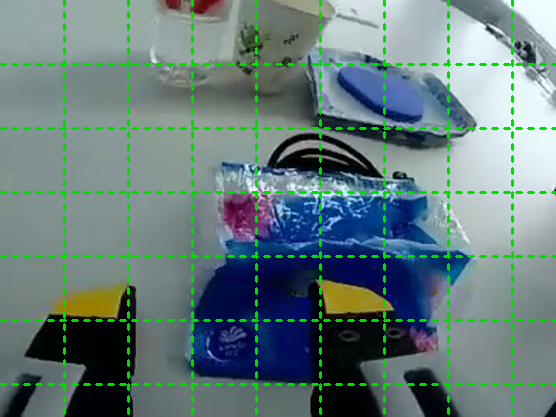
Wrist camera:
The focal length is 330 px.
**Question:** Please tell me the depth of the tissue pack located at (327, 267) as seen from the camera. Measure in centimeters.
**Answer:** It's roughly 14.8 cm from the lens.

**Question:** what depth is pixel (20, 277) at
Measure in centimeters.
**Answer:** It's roughly 11.9 cm from the lens.

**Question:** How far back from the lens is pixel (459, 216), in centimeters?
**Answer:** 25.7 cm from the camera.

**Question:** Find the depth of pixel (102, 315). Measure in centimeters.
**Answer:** It's about 8.8 cm away.

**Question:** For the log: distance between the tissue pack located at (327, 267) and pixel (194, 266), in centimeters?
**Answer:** They're about 6.6 cm apart.

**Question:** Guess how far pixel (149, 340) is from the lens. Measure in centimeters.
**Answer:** Close to 13.2 cm.

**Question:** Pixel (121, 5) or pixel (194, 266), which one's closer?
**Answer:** Pixel (194, 266), I think.

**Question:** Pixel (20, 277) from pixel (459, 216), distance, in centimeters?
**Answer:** Around 31.3 cm.

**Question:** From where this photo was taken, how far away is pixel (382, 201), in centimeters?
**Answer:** 18.0 cm.

